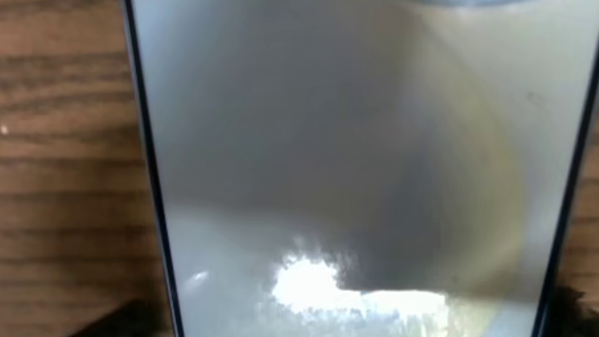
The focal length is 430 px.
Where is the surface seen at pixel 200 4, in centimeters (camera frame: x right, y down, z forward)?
(-1.6, -2.7, 7.2)

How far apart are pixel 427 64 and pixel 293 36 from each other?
0.075 feet

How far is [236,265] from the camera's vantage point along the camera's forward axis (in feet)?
0.29

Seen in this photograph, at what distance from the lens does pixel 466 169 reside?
77 mm

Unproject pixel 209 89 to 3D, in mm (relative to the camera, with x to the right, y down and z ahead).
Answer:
(-15, -14, 77)

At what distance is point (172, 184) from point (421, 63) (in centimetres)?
5.1

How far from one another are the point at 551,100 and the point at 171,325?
3.66 inches

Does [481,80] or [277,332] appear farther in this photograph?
[277,332]

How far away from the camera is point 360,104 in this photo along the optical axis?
0.07 m

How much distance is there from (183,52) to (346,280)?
0.05 m

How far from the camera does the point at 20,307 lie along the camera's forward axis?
10.5 centimetres

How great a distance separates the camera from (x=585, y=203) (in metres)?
0.08

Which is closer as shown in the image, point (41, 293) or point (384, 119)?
point (384, 119)

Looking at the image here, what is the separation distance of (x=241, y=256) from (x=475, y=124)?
5.2 cm

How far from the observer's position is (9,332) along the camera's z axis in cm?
10.8

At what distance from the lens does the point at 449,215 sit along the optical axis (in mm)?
80

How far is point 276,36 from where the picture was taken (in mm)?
72

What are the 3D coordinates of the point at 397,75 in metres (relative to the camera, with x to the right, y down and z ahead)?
(0.017, -0.016, 0.072)

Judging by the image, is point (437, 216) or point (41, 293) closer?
point (437, 216)

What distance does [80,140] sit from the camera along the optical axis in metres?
0.09

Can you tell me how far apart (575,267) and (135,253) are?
94 millimetres
